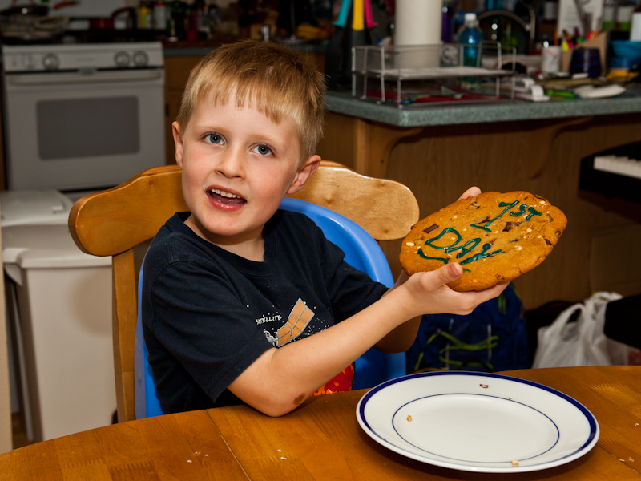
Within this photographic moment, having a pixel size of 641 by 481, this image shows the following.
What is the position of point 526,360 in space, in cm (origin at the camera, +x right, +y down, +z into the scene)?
(60, 35, 211)

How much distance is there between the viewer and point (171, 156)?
13.1 feet

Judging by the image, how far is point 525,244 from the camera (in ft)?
2.48

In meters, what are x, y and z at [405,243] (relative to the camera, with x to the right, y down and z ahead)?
(0.10, 0.00, 0.83)

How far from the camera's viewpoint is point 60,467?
2.09 ft

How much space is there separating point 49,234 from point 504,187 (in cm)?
141

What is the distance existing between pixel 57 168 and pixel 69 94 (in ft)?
1.23

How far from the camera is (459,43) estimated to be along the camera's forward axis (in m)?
2.29

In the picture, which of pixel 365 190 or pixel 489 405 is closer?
pixel 489 405

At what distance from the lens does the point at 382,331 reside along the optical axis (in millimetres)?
783

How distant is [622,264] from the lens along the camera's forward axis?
2758mm

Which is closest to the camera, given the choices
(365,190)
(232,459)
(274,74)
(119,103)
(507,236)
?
(232,459)

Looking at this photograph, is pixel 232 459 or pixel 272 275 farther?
pixel 272 275

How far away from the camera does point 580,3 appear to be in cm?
270

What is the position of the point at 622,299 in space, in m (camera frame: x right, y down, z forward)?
(0.77, 0.15, 1.85)

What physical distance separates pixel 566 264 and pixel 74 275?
5.69 ft

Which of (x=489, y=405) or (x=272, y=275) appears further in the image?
(x=272, y=275)

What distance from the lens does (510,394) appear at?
0.76 metres

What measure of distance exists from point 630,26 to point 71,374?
88.9 inches

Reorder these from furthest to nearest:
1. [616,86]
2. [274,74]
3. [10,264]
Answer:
1. [616,86]
2. [10,264]
3. [274,74]

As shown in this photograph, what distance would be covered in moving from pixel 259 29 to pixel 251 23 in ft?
0.27

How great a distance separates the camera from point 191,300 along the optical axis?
33.2 inches

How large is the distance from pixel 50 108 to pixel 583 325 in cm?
267
